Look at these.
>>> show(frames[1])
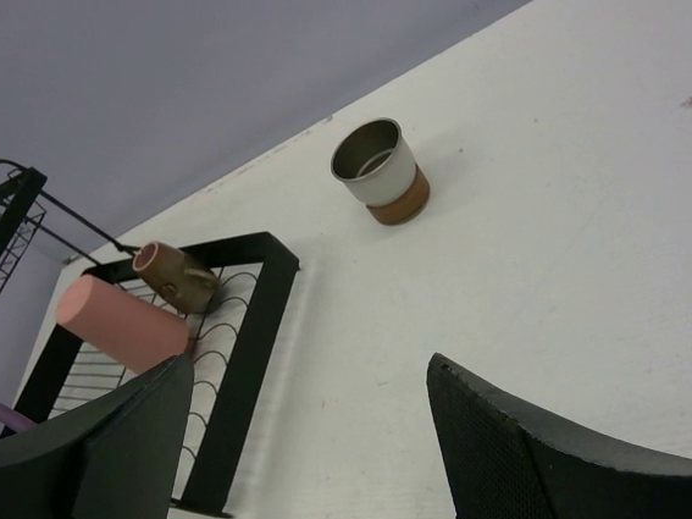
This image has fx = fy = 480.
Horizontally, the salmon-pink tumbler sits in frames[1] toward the left.
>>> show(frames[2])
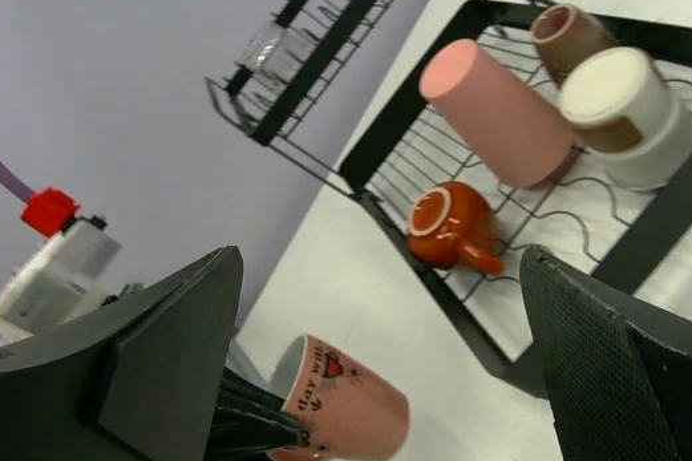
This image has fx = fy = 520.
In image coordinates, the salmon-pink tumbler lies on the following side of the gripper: right.
